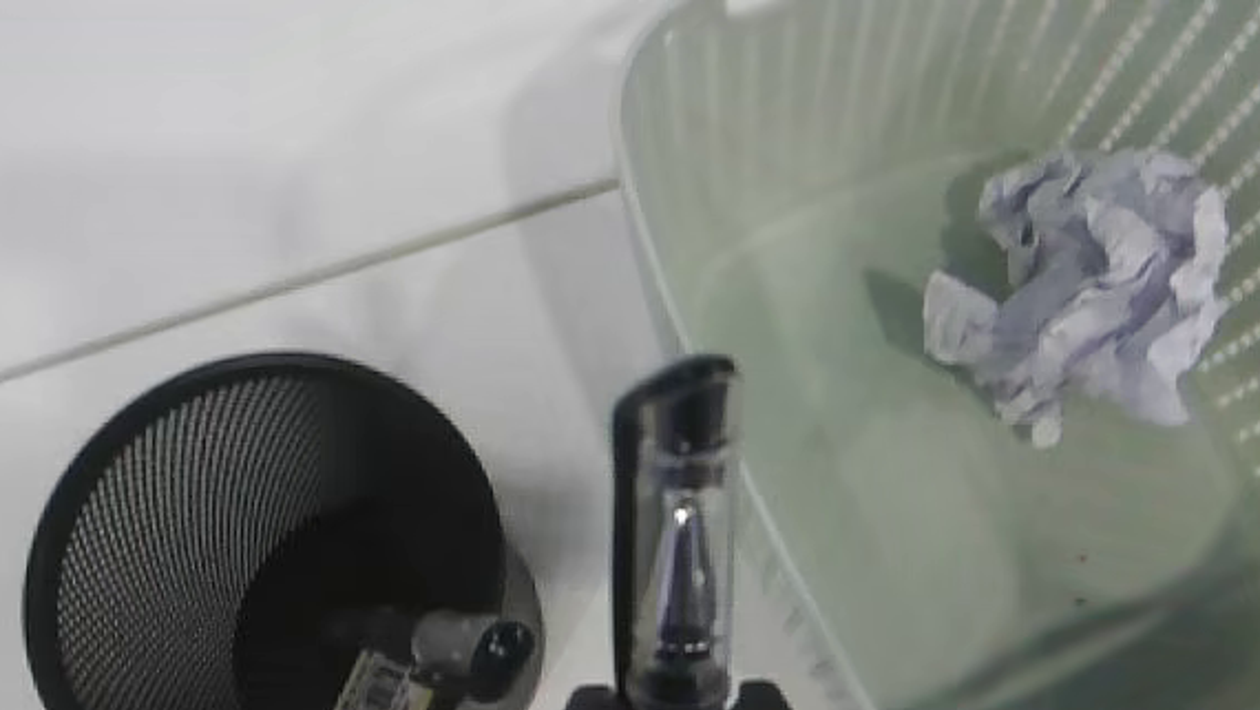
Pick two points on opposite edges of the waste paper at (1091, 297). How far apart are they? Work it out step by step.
Real size ≈ 6.8 cm
Edge pixels: (922, 302), (1218, 294)
Apparent size = √((1218 - 922)² + (302 - 294)²) = 296 px
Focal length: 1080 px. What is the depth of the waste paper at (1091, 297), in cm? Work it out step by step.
Distance = focal length · real size / apparent size = 1080 · 6.8 / 296 = 24.8 cm
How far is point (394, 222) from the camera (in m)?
0.317
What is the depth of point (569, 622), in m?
0.290
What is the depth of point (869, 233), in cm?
31.5
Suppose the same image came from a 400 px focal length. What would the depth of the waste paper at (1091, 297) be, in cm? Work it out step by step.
Distance = focal length · real size / apparent size = 400 · 6.8 / 296 = 9.2 cm
